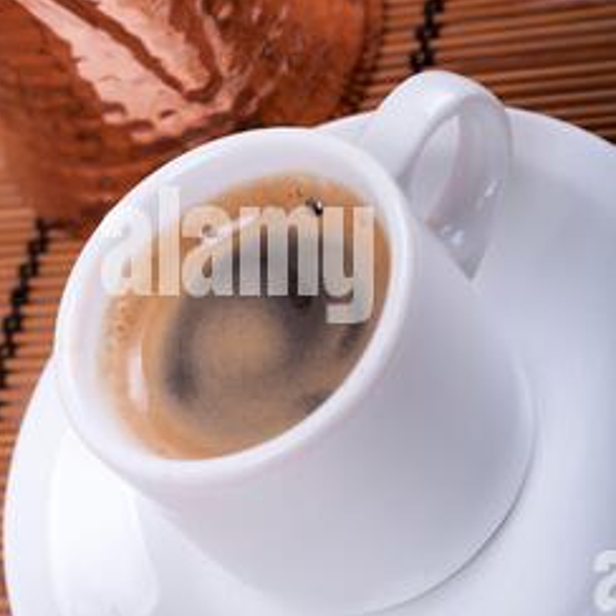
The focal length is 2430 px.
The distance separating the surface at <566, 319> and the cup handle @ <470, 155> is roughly 0.033 meters.
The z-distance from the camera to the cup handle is 0.411 meters.
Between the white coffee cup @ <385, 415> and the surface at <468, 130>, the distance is 0.062 meters.
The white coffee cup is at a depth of 0.371 meters.
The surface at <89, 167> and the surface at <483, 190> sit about 0.101 meters from each other.
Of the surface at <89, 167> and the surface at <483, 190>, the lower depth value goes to the surface at <483, 190>.
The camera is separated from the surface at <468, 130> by 0.408 meters.
